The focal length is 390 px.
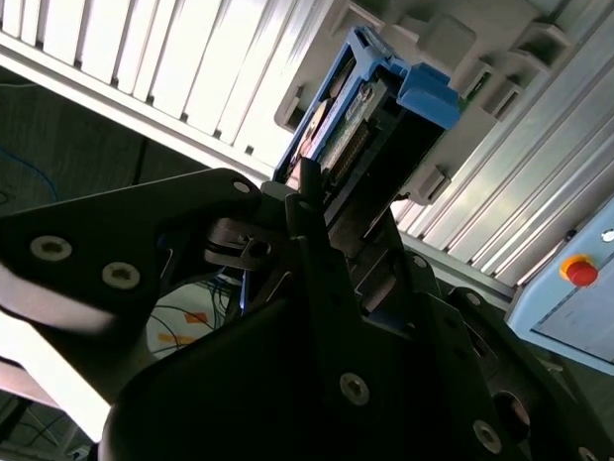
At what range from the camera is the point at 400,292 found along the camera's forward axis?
0.12 metres

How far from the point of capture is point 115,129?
1296 mm

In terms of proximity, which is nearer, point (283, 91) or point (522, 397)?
point (522, 397)

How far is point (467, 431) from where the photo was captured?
68mm

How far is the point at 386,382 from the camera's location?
0.254 feet

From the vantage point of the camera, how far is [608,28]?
36.2 centimetres

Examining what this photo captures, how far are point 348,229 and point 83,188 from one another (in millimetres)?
1534

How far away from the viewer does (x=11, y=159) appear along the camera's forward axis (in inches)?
54.39

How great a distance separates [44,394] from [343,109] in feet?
0.45

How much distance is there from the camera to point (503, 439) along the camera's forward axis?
0.07 m

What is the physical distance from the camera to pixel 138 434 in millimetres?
53

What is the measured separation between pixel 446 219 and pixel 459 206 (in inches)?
0.86

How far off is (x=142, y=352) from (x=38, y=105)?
1533mm

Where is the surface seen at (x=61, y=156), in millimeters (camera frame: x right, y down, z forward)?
(-857, -260, 1361)

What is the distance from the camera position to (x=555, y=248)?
49.3 centimetres

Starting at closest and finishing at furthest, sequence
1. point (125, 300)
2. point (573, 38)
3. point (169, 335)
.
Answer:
point (125, 300)
point (573, 38)
point (169, 335)

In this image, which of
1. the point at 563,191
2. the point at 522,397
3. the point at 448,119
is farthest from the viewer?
the point at 563,191

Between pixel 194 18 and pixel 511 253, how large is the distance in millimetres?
455

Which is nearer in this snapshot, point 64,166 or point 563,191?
point 563,191

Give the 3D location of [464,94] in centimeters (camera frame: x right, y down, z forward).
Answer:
(15.4, -13.2, 38.0)

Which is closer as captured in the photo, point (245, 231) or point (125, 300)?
point (125, 300)

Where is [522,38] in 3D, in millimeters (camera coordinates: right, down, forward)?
(198, -177, 357)

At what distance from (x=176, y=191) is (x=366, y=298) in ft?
0.23
